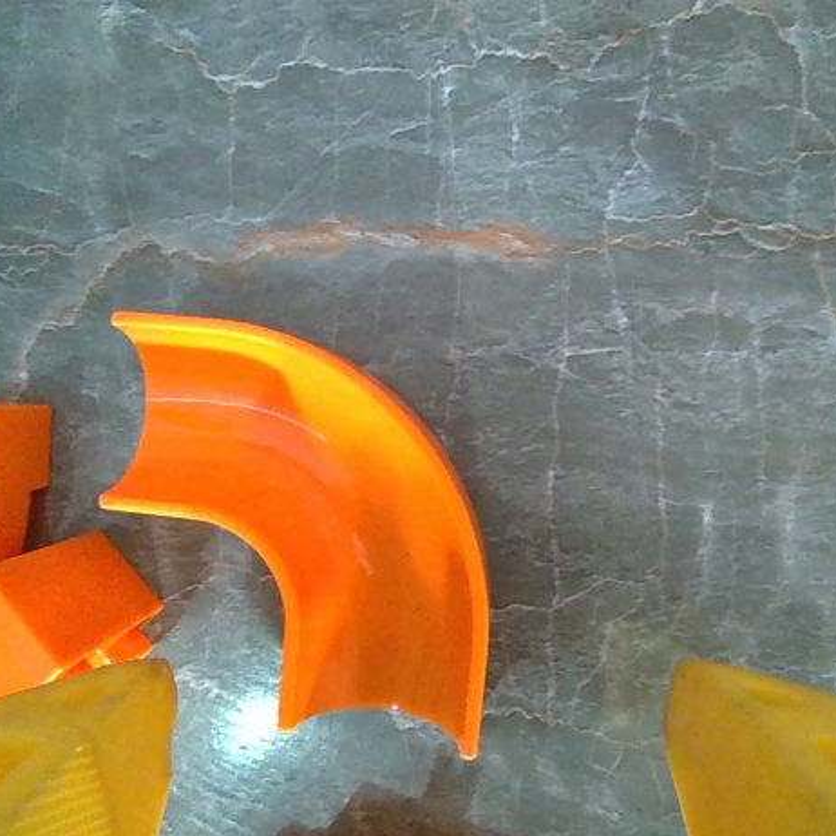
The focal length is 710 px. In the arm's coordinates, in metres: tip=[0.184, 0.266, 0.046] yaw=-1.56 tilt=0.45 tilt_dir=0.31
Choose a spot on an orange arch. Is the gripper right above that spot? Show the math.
Orange arch: pixel (324, 523)
Where the gripper would land: (438, 651)
Gap right in the picture ≈ -0.019 m
Gap up in the picture ≈ 0.019 m
Picture right, in the arm's axes = (cos(yaw), sin(yaw)) = (cos(-1.56), sin(-1.56)) = (0.011, -1.000)
Picture up, in the arm's axes = (-sin(yaw), cos(yaw)) = (1.000, 0.011)
Move = gap right × picture right + gap up × picture up = -0.019 × (0.011, -1.000) + 0.019 × (1.000, 0.011) = (0.019, 0.019) m
Goal = tip + move = (0.184, 0.266) + (0.019, 0.019) = (0.203, 0.285) m
Distance to move = √(0.019² + 0.019²) = 0.027 m
Lined up (within 0.02 m)? 0.027 ≥ 0.02, so no
